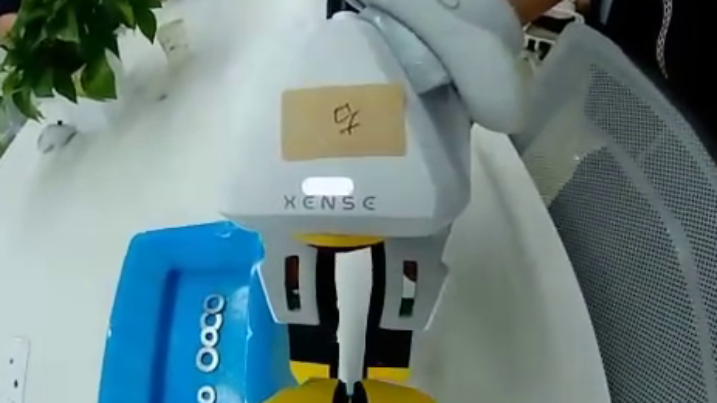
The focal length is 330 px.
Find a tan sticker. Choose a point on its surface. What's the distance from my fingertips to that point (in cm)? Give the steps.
Where the fingertips would meet: at (355, 385), depth ~ 11.6 cm
Tan sticker: at (329, 121), depth ~ 6.4 cm
Ahead = object depth - fingertip depth = 6.4 - 11.6 = -5.2 cm
Right of the fingertips ~ -0.7 cm
Down from the fingertips ~ -8.1 cm
Total distance = sqrt(ahead**2 + right**2 + down**2) = sqrt((-5.2)**2 + (-0.7)**2 + (-8.1)**2) = 9.7 cm
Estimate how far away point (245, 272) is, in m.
0.26
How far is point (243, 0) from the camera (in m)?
0.77
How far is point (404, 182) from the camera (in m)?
0.07
